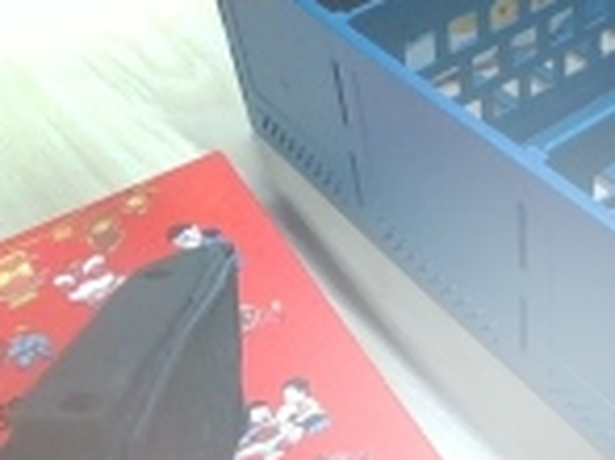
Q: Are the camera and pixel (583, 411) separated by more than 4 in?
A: yep
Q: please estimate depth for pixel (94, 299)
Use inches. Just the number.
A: 11.7
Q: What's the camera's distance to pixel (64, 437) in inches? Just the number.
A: 2.9
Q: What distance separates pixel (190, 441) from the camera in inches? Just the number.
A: 3.5
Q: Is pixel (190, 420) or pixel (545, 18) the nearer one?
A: pixel (190, 420)
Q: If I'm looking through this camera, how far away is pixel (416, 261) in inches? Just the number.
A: 11.6
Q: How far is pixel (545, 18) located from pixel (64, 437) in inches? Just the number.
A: 11.0
